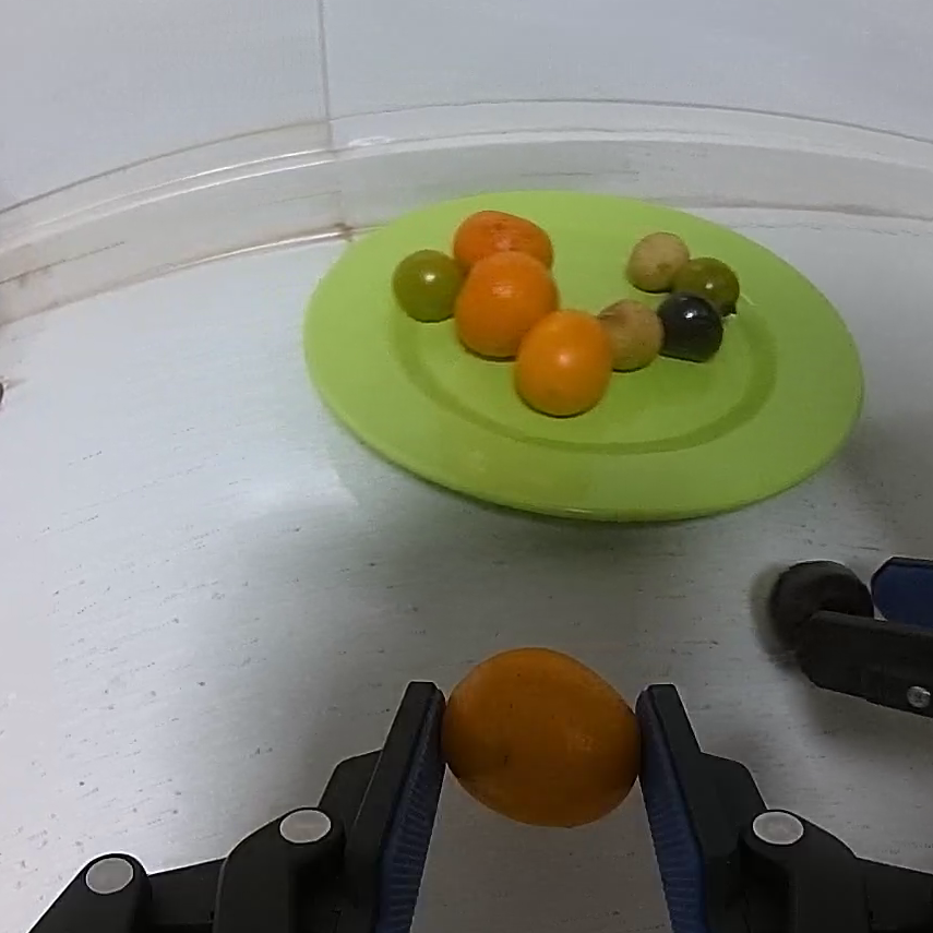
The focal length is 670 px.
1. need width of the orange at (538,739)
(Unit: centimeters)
3.4
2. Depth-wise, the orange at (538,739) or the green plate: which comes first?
orange
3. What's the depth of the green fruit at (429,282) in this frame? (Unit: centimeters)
24.6
